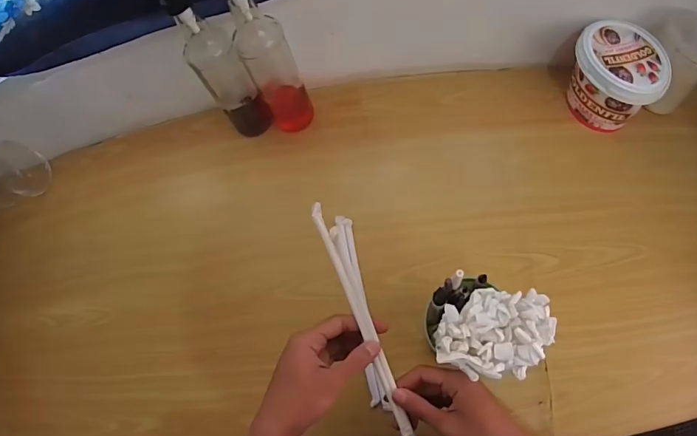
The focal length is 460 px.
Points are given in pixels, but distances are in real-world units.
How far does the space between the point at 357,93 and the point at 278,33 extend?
220 mm

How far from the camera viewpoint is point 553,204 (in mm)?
579

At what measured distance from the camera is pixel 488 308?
0.305 m

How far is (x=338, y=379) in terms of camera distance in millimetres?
395

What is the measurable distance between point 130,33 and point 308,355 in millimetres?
422

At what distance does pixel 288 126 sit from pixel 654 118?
0.567 metres

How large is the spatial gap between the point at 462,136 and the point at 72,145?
675 millimetres

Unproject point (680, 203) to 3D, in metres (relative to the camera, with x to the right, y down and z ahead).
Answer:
(0.490, -0.042, 0.547)

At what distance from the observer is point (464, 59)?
2.149ft

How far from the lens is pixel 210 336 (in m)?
0.596

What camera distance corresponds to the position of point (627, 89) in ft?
1.565

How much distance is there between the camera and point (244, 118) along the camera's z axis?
0.637 m

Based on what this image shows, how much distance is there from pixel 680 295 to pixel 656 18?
1.297 ft

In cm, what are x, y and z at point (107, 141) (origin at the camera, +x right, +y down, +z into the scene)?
(-43.3, -15.0, 72.5)

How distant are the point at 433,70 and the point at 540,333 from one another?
1.600 ft

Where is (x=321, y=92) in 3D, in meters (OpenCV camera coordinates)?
(-0.045, -0.198, 0.693)

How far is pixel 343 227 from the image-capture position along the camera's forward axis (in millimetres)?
597

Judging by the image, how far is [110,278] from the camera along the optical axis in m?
0.639
